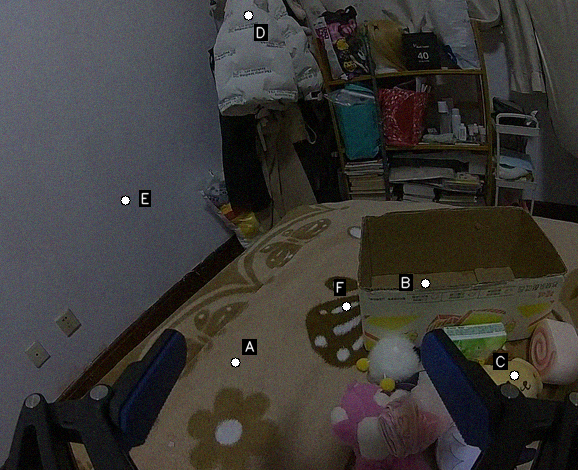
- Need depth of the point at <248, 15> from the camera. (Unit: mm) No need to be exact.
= 816
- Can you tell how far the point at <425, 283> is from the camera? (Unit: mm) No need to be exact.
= 375
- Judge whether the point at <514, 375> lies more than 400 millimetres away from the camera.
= Nope.
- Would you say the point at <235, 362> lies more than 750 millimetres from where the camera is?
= Nope.
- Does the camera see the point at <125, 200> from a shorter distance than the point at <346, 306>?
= Nope.
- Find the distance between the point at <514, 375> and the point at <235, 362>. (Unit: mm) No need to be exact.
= 335
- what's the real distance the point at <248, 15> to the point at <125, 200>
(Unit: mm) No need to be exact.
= 884
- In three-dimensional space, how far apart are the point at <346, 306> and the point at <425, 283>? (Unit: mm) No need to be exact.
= 124
